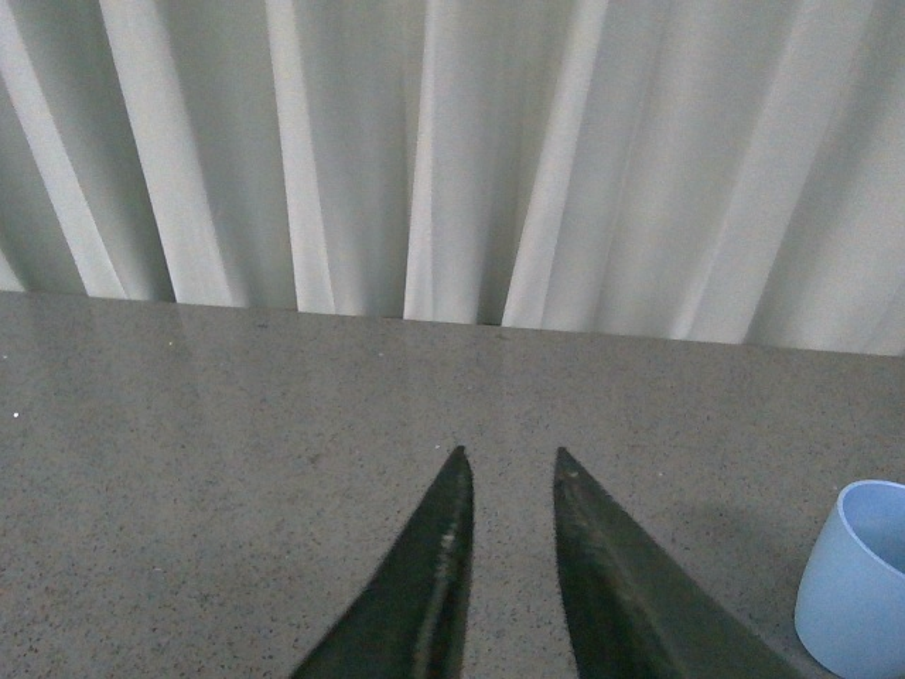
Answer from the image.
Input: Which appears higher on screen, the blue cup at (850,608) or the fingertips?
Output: the fingertips
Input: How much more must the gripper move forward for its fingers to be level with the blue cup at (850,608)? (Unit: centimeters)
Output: 11.0
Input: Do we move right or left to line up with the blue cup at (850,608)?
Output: right
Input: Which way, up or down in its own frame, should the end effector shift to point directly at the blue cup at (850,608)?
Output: down
